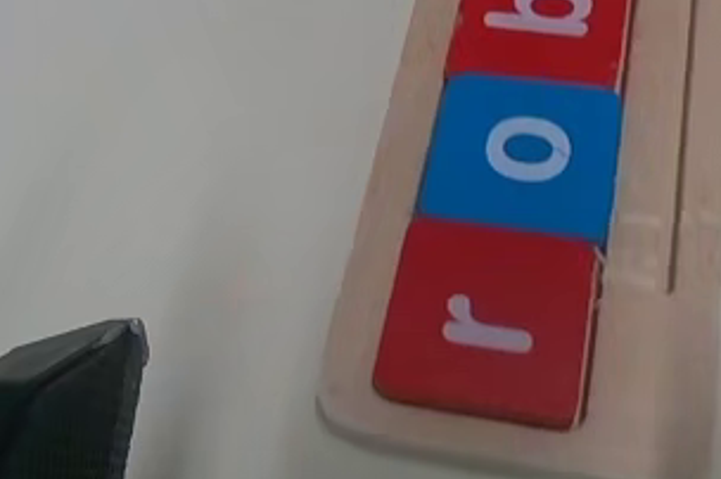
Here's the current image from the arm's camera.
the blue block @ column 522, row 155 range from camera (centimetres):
14.1
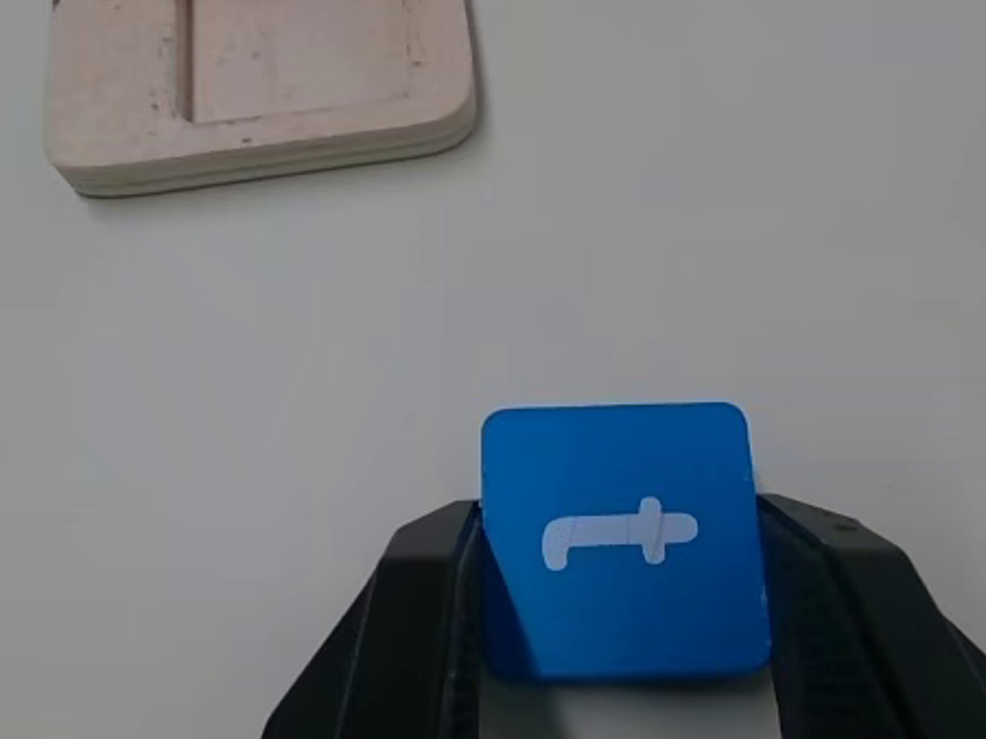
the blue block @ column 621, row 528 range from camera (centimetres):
9.0
